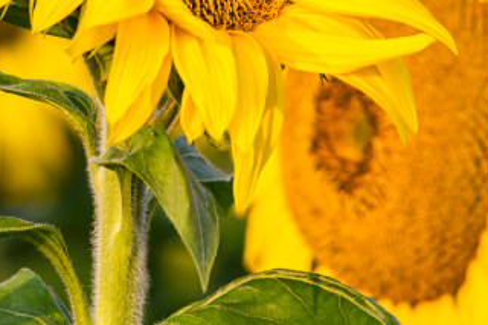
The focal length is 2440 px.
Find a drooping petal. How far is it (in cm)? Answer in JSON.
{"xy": [136, 74], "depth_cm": 80.9}
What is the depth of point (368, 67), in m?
0.86
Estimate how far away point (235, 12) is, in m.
0.85
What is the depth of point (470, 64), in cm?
96.7
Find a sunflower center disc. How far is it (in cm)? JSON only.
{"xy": [421, 179], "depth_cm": 94.8}
